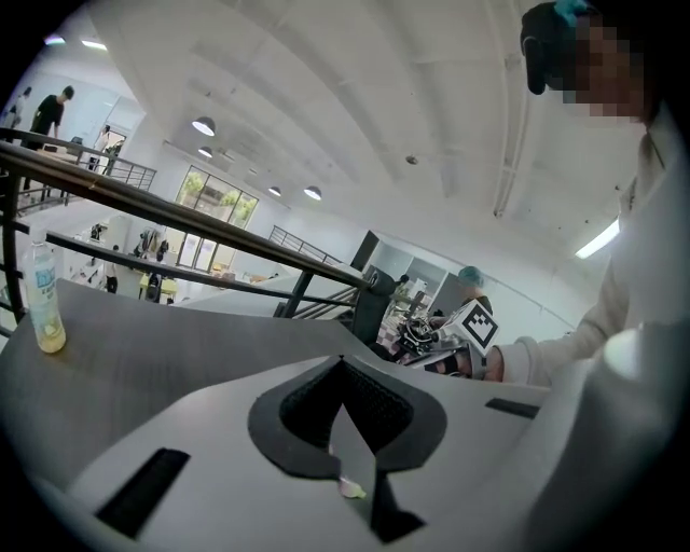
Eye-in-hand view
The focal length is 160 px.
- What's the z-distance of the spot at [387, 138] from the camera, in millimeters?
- 2582 mm
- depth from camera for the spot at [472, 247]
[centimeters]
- 259.4 cm
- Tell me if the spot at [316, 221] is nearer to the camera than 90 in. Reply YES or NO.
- NO
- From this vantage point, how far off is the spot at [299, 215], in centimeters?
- 634.8 cm
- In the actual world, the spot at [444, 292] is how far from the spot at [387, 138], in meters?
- 4.113 m
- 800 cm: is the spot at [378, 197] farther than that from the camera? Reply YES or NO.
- NO
